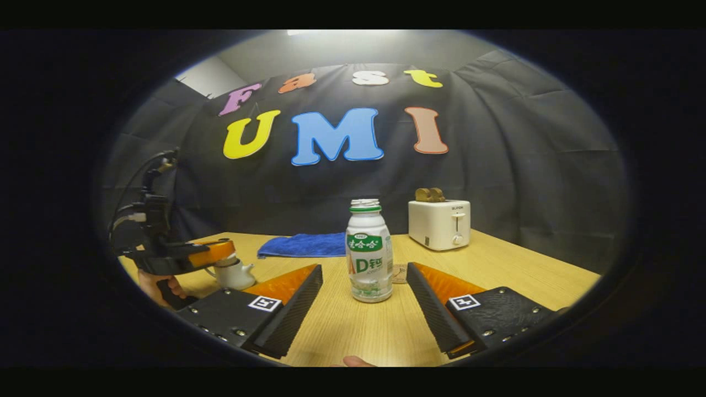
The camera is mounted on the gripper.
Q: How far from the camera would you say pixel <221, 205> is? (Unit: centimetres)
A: 63.9 cm
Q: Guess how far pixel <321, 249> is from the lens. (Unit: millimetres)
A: 448 mm
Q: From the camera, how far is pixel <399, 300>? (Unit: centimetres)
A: 21.3 cm
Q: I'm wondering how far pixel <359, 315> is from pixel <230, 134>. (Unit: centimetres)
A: 98.7 cm
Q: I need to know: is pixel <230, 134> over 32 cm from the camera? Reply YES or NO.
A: YES
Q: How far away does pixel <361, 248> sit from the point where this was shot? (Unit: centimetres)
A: 19.8 cm
